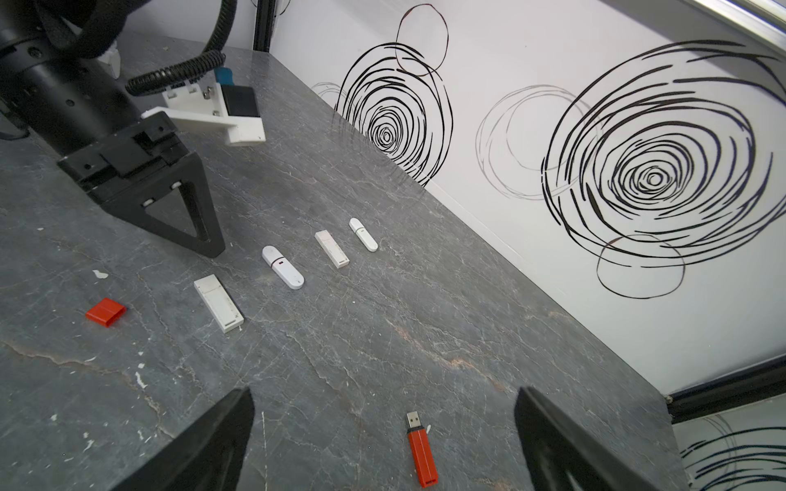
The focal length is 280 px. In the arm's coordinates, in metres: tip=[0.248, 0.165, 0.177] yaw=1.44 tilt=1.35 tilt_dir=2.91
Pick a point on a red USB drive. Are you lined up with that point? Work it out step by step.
Red USB drive: at (421, 455)
Spot straight below the gripper: below the image
Gap right in the image: about 0.103 m
Gap up in the image: about 0.032 m
Image right, in the arm's axes = (cos(yaw), sin(yaw)) = (cos(1.44), sin(1.44)) = (0.130, 0.991)
Image up, in the arm's axes = (-sin(yaw), cos(yaw)) = (-0.991, 0.130)
Move = gap right * image right + gap up * image up = 0.103 * (0.130, 0.991) + 0.032 * (-0.991, 0.130) = (-0.018, 0.106) m
Goal = tip + move = (0.248, 0.165) + (-0.018, 0.106) = (0.230, 0.271) m
Length of the move = sqrt((-0.018)^2 + 0.106^2) = 0.108 m
Lined up (within 0.02 m)? 0.108 >= 0.02, so no
